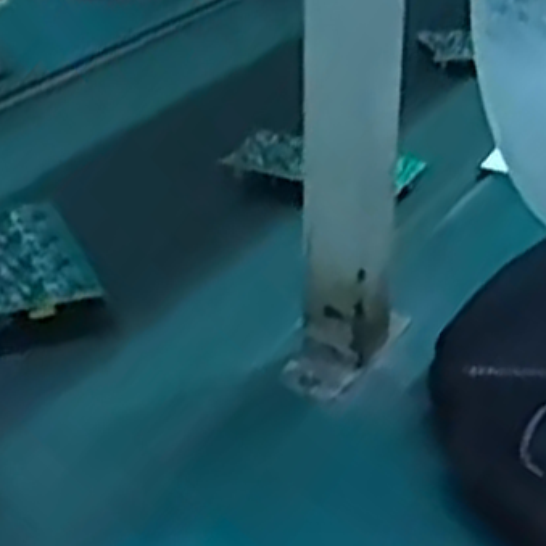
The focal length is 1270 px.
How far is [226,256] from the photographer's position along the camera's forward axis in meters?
0.863

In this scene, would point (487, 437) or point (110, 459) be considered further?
point (110, 459)

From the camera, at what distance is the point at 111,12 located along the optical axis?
1368 millimetres

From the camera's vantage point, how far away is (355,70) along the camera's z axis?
2.115 feet

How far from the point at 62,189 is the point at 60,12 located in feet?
1.738

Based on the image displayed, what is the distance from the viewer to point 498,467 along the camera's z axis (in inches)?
23.54

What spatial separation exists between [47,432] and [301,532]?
6.13 inches

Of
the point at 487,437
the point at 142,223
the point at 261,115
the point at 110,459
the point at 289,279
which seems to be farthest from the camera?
the point at 261,115

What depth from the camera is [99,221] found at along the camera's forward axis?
86.8 cm

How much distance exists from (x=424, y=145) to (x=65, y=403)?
574 mm

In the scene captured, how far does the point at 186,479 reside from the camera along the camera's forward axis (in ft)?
2.195

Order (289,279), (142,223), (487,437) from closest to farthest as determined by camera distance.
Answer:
(487,437) < (289,279) < (142,223)

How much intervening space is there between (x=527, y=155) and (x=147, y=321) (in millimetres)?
254

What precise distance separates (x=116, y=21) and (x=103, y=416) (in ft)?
2.464

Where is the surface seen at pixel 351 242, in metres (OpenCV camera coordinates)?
(0.043, -0.016, 0.689)

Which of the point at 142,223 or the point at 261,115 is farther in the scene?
the point at 261,115

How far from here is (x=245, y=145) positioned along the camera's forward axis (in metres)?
0.976

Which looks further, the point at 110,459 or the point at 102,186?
the point at 102,186

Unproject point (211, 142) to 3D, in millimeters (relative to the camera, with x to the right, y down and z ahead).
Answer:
(-45, -98, 983)

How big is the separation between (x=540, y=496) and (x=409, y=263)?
29.5cm

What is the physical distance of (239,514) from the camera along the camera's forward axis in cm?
65.0

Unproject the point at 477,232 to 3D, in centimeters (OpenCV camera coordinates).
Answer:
(12.9, -2.6, 79.9)

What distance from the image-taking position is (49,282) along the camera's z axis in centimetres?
80.3
